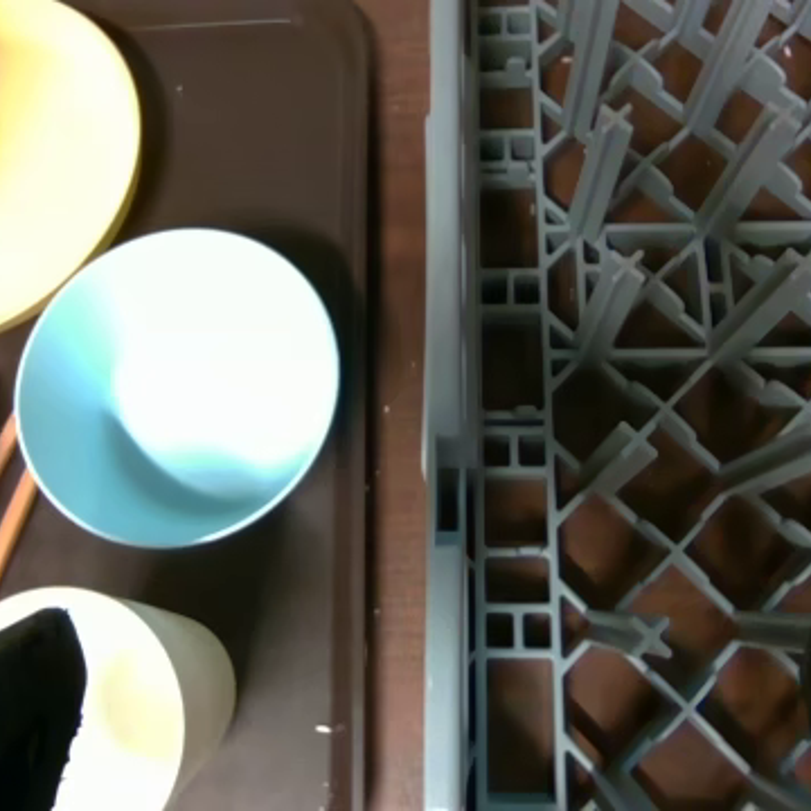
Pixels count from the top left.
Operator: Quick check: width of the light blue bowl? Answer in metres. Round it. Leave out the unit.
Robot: 0.12
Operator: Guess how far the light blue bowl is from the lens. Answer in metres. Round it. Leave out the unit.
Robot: 0.31
